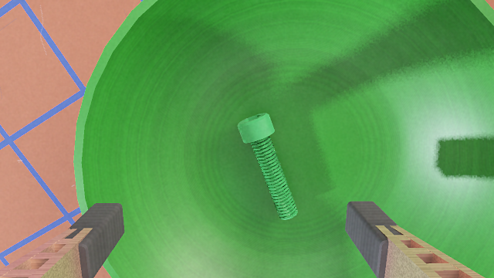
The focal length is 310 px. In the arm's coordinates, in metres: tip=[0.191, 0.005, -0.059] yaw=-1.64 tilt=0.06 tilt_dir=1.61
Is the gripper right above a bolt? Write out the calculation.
Bolt: at (268, 162)
Where the gripper would land: (240, 182)
Error right in the image: about 0.013 m
Error up in the image: about 0.015 m
Image right, in the arm's axes = (cos(yaw), sin(yaw)) = (cos(-1.64), sin(-1.64)) = (-0.069, -0.998)
Image up, in the arm's axes = (-sin(yaw), cos(yaw)) = (0.998, -0.069)
Move = error right * image right + error up * image up = 0.013 * (-0.069, -0.998) + 0.015 * (0.998, -0.069) = (0.014, -0.014) m
New position = tip + move = (0.191, 0.005) + (0.014, -0.014) = (0.205, -0.009) m
Distance to move = sqrt(0.014^2 + (-0.014)^2) = 0.01980 m
Lined up (within 0.02 m)? 0.01980 < 0.02, so yes
